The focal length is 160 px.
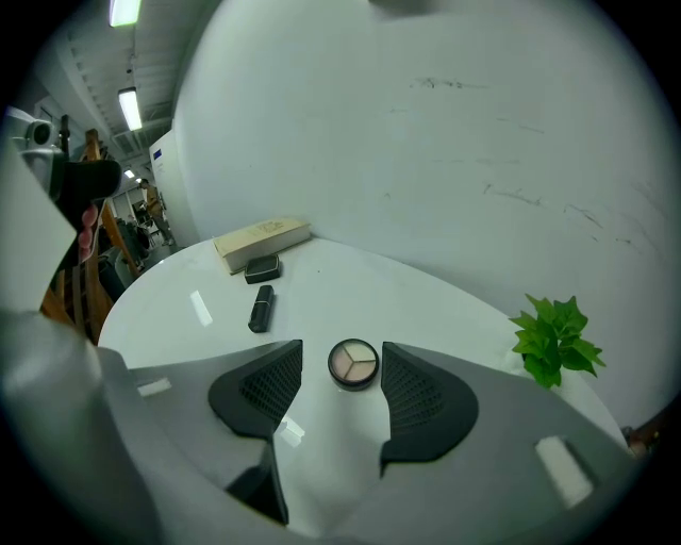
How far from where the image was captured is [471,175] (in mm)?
174

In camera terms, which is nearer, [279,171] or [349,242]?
[349,242]

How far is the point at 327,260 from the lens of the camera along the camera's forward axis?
33.1cm

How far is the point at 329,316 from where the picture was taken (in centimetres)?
20.9

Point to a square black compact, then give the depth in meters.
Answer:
(262, 267), 0.284 meters

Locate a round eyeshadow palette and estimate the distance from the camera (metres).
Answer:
(353, 363), 0.141 metres

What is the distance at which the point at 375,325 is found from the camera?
194 mm

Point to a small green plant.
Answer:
(553, 339)

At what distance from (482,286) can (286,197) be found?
516 mm

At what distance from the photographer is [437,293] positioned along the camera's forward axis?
0.766 ft

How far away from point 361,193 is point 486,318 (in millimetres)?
303

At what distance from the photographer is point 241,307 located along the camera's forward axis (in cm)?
22.5

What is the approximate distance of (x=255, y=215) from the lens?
60.0 cm

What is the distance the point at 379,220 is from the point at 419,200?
86 millimetres

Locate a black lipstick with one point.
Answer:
[260,308]

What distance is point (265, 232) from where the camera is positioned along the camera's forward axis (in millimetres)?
358

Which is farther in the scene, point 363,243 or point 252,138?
point 252,138

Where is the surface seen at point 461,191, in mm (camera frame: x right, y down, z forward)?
(180, -114, 195)

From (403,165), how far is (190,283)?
0.48m

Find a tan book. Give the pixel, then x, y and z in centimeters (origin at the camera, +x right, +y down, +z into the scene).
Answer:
[262,243], at (-16.9, -5.2, 32.5)

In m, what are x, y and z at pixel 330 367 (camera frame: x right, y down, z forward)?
(-0.010, 0.095, 0.138)
